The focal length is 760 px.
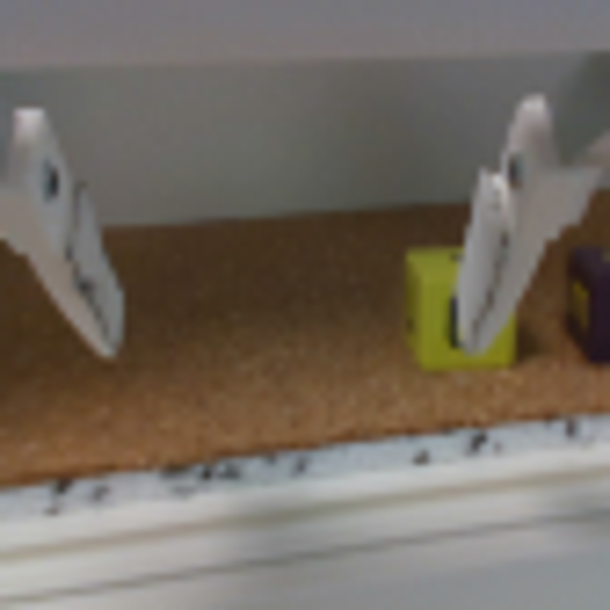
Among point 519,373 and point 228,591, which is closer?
point 228,591

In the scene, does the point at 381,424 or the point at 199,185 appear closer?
the point at 381,424

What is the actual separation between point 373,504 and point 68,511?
0.280 feet

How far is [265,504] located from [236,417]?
3.2cm

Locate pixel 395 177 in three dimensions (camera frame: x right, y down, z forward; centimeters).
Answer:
(5.7, -8.7, 51.8)

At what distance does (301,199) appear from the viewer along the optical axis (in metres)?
0.513

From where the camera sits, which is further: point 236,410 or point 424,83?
point 424,83

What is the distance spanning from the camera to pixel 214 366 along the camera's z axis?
0.277 m

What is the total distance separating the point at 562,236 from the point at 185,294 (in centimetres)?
21.7

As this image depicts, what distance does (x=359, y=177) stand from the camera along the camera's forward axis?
1.688 feet

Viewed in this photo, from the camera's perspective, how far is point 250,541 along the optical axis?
0.203 m

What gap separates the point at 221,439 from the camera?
22.7cm

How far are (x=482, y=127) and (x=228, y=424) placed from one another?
1.150 feet

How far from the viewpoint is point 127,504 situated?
218 millimetres

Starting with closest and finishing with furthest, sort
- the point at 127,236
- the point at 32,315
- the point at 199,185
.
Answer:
the point at 32,315
the point at 127,236
the point at 199,185

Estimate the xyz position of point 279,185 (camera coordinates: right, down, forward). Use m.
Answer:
(-0.022, -0.080, 0.508)

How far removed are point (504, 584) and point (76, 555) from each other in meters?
0.109

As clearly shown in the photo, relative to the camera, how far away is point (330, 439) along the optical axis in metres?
0.227

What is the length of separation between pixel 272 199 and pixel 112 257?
133mm

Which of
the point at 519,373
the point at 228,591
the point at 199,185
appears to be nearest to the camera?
the point at 228,591

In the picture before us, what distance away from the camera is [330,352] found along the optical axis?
0.286 m

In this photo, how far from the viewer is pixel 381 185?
51.8cm

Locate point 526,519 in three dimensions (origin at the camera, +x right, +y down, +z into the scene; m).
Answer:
(0.058, 0.058, 0.209)
